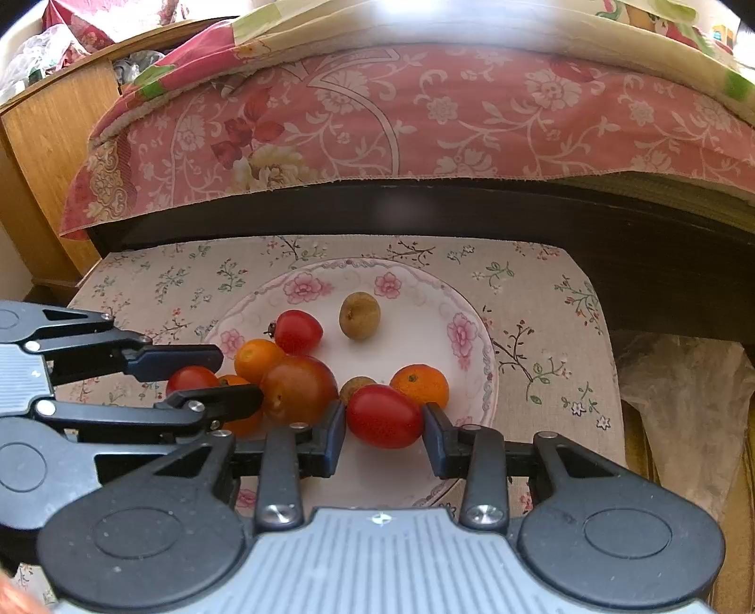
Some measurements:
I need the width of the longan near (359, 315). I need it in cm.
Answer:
~2.6 cm.
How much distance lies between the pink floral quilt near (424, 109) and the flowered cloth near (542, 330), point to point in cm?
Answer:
~18.4 cm.
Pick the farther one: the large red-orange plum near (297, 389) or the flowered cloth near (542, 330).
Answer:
The flowered cloth.
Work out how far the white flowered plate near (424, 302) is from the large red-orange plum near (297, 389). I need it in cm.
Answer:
~9.7 cm.
